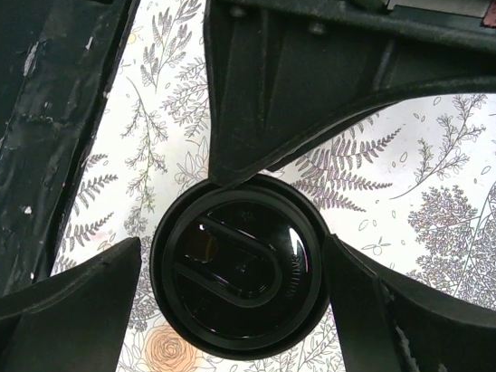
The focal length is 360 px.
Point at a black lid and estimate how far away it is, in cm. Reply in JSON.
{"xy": [237, 277], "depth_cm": 15.7}
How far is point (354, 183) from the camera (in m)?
0.266
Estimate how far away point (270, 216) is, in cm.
15.6
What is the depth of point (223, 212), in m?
0.158
